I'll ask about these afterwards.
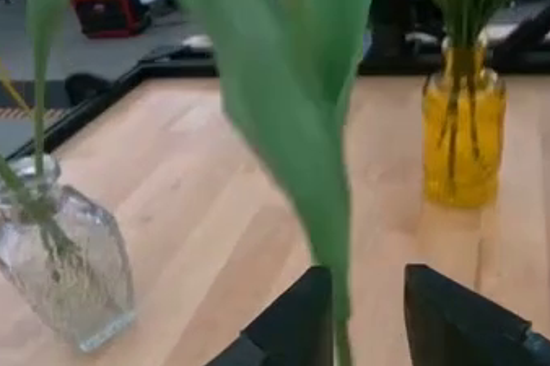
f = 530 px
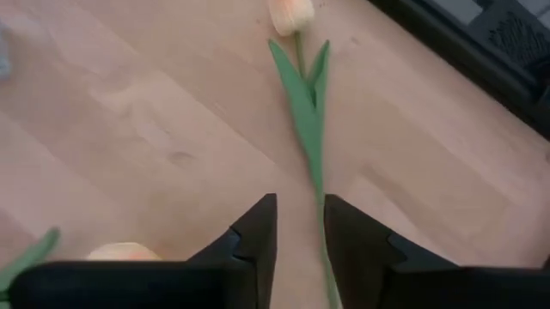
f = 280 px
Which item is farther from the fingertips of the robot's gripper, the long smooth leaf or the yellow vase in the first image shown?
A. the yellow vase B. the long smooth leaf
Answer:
A. the yellow vase
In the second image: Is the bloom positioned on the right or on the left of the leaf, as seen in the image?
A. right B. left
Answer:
A. right
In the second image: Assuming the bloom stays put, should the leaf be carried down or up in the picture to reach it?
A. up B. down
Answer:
A. up
